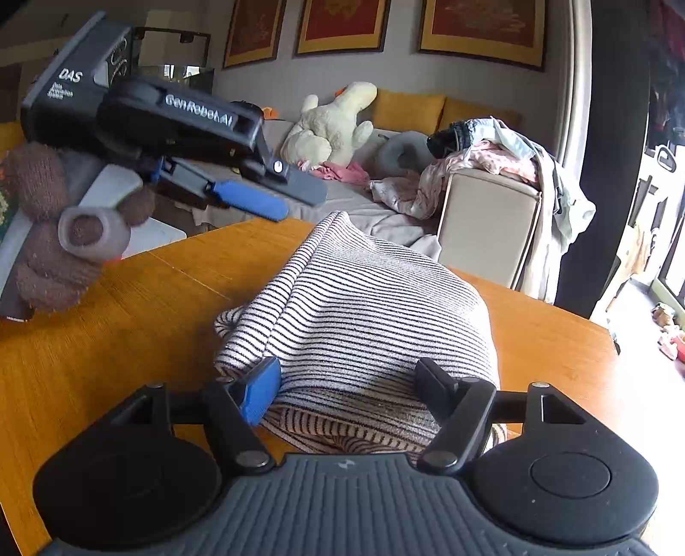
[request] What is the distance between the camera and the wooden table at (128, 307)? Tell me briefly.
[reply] The z-distance from the camera to the wooden table at (128, 307) is 10.2 inches.
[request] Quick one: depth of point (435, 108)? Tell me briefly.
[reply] Point (435, 108) sits 54.7 inches from the camera.
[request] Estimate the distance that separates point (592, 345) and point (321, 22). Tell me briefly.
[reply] The direct distance between point (592, 345) and point (321, 22) works out to 92.1 inches.
